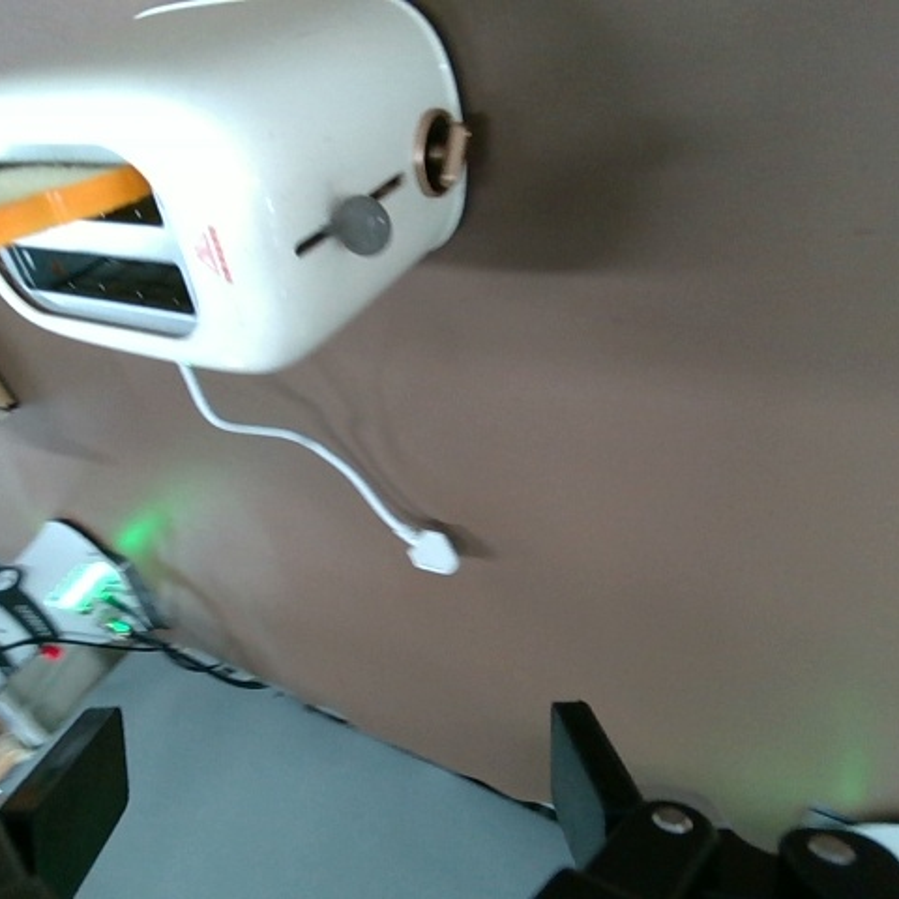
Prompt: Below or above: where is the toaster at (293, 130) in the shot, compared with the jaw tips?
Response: above

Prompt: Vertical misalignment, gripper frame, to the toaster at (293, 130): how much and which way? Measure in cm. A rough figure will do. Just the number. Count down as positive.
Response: -16

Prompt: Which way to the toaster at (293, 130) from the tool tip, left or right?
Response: left

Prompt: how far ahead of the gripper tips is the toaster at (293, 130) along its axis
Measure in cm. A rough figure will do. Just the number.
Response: 13

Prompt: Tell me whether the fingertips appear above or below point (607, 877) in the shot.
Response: above

